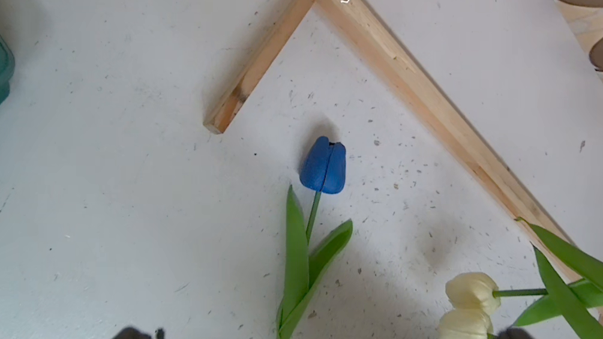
From this photo, how wide is the blue-headed flower seen at <323, 167>, in centimeters? Roughly is fine. Answer in JSON. Answer: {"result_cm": 3}
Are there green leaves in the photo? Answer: Yes, there are green leaves on the flower stems.
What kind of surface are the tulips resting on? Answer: They are on a white surface scattered with small dark specks and marks.
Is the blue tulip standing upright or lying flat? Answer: Lying flat
